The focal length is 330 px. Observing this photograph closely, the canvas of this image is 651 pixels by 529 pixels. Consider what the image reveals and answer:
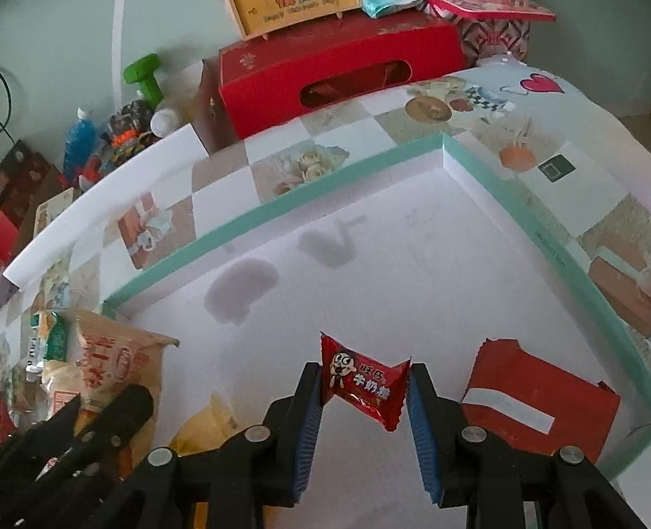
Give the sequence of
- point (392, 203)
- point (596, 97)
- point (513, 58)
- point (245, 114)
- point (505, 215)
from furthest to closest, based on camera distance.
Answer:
point (596, 97), point (513, 58), point (245, 114), point (392, 203), point (505, 215)

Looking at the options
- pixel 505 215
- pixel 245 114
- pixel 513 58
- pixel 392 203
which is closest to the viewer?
pixel 505 215

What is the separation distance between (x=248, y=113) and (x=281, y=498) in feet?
1.313

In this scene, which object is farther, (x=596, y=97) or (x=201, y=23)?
(x=596, y=97)

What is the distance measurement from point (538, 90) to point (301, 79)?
0.275 meters

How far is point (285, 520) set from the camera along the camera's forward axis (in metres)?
0.130

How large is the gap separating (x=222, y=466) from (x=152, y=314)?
20.0 cm

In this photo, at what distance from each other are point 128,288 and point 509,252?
0.876ft

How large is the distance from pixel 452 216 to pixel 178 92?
57.6 cm

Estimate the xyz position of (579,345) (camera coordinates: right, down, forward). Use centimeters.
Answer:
(13.5, 4.2, 13.4)

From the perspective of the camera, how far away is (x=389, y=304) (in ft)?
0.599

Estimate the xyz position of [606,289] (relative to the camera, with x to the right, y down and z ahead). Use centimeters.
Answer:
(16.4, 1.2, 14.2)

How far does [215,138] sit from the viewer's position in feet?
1.245

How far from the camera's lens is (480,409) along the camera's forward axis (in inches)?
4.54

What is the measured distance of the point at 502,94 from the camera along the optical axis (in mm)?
267

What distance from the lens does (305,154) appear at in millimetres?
279

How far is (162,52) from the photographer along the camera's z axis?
0.465 metres

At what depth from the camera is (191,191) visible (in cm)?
29.3

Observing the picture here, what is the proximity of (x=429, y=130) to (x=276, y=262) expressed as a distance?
0.172 meters

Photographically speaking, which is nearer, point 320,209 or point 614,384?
point 614,384

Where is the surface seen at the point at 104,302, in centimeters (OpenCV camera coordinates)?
(-17.5, 2.6, 21.5)

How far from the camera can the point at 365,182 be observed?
22.6 centimetres

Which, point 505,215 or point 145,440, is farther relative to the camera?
point 505,215
